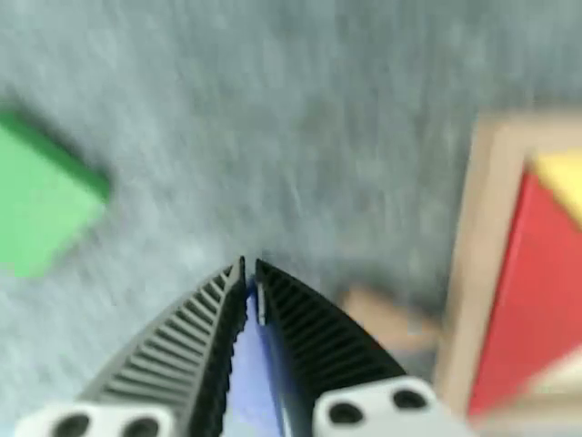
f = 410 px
[INFO] pixel (105, 359) vs pixel (337, 200) nearer: pixel (337, 200)
[INFO] depth reading for pixel (334, 177): 11 centimeters
[INFO] pixel (499, 268) depth value: 11 centimeters
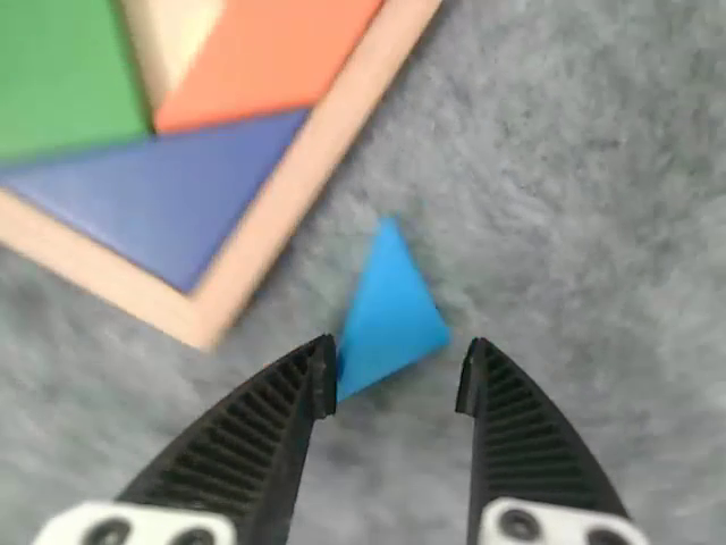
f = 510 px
[INFO] pixel (542, 485) vs pixel (196, 362) nearer: pixel (542, 485)
[INFO] depth reading for pixel (390, 51): 11 centimeters
[INFO] pixel (172, 74) depth value: 11 centimeters
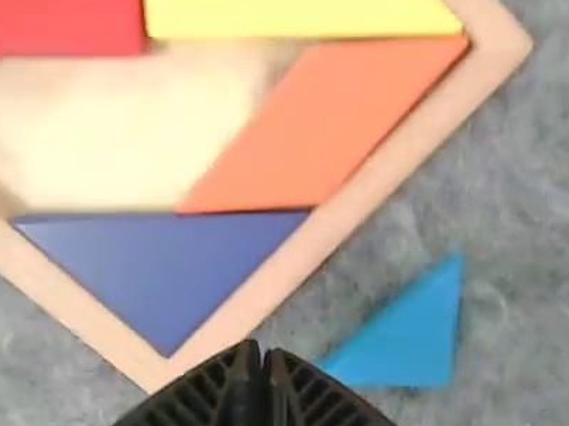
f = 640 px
[INFO] depth reading for pixel (302, 140): 15 centimeters
[INFO] pixel (65, 30) depth value: 14 centimeters
